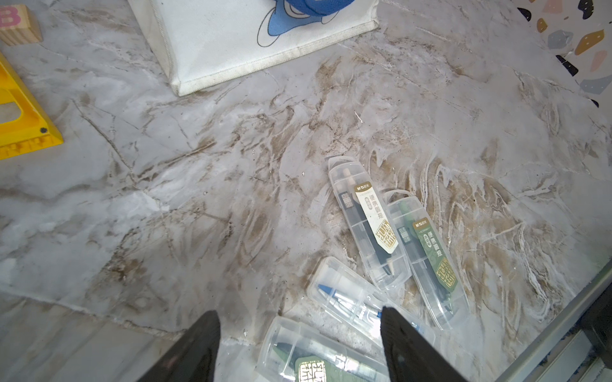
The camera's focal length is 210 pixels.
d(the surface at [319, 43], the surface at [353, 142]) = 5.8 inches
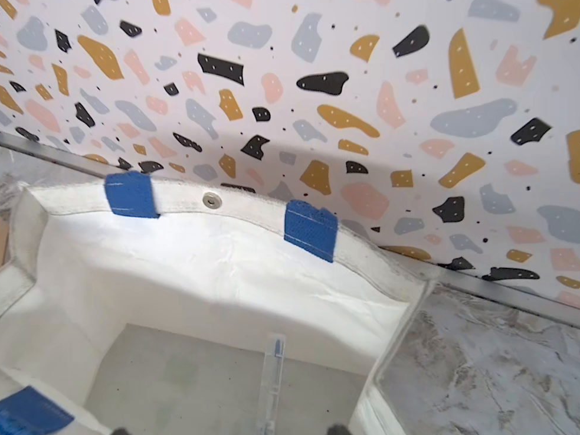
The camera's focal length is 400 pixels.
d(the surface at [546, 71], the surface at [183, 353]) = 16.3 inches
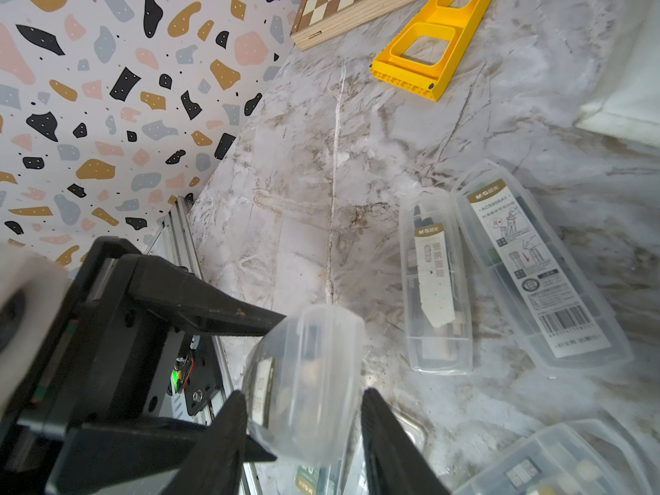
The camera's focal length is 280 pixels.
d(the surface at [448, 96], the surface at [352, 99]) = 4.6 inches
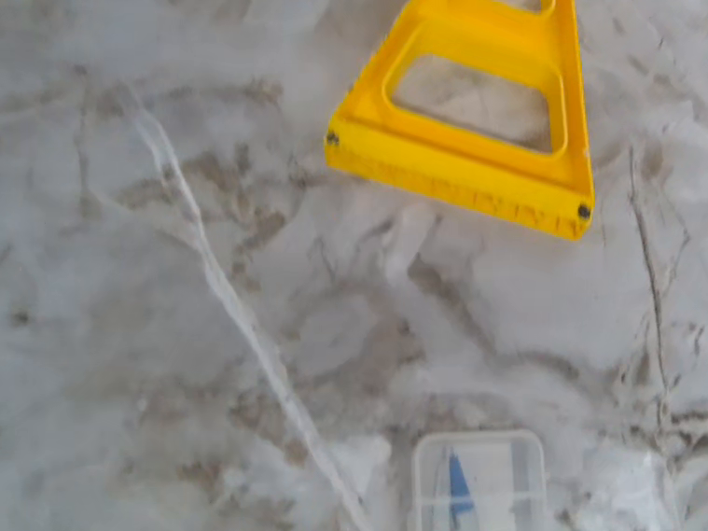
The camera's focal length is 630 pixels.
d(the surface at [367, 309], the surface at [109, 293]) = 3.2 inches
